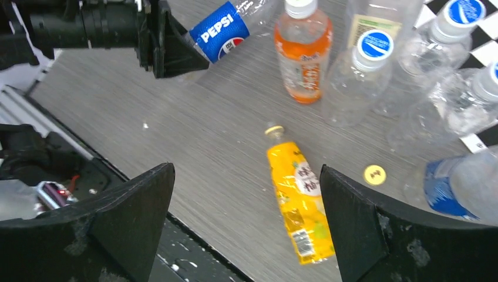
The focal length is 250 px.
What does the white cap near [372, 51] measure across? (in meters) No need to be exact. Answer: 0.03 meters
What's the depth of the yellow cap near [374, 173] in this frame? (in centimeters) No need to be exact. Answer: 38 centimeters
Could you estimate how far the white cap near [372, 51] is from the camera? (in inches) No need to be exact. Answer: 9 inches
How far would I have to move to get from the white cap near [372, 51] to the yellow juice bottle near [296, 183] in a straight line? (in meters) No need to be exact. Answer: 0.20 meters
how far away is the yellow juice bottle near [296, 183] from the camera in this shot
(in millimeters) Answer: 363 millimeters
